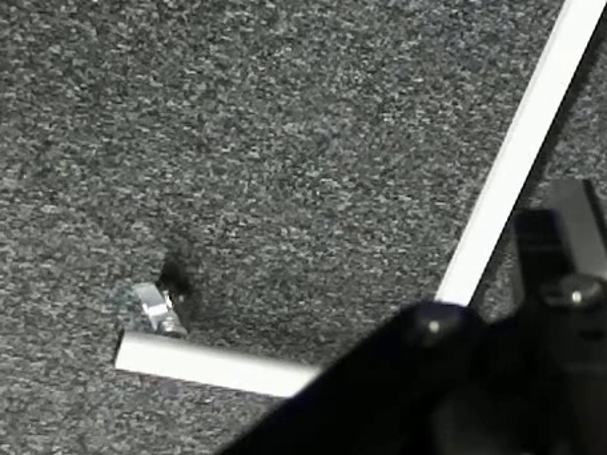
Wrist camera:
Quick one: depth of point <305, 353>? Tell me briefly. -> I'd estimate 109.7 centimetres.
What depth does the camera see point <495, 52> at? Tell me briefly. -> Maybe 92.8 centimetres.
Looking at this photo, what's the depth of point <206, 113>? Tell me briefly. -> Depth: 95.7 centimetres.
